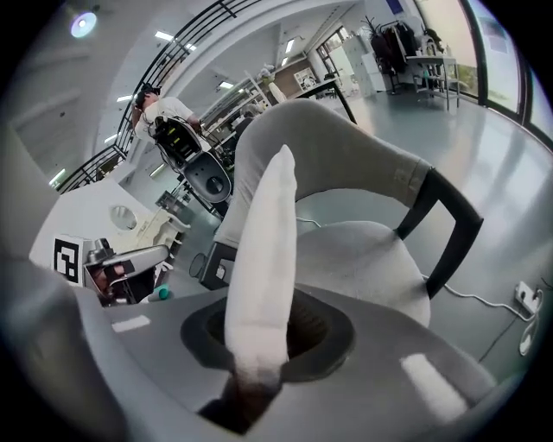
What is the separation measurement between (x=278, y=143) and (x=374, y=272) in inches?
15.52

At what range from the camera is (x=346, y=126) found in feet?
0.71

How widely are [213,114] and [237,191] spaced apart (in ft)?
12.90

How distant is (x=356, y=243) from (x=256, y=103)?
3582mm

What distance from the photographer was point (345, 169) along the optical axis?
0.917 feet

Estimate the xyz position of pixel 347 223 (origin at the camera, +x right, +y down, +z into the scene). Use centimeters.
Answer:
(22.6, 1.4, 36.6)

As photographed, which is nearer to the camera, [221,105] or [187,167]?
[187,167]

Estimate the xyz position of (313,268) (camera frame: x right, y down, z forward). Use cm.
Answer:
(11.2, 14.0, 34.7)

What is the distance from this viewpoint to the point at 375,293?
8.46 inches

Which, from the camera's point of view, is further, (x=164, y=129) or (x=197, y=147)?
(x=197, y=147)

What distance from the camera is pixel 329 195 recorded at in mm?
1020

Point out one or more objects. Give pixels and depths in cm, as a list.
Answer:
- chair seat [364,258]: 27.9 cm

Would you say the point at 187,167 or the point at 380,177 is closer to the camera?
the point at 380,177

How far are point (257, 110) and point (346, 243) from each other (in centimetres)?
345.6

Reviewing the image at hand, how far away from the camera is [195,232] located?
88.98 inches

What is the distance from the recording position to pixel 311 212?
3.346 ft

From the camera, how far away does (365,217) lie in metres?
0.74

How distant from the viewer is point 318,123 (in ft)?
0.81
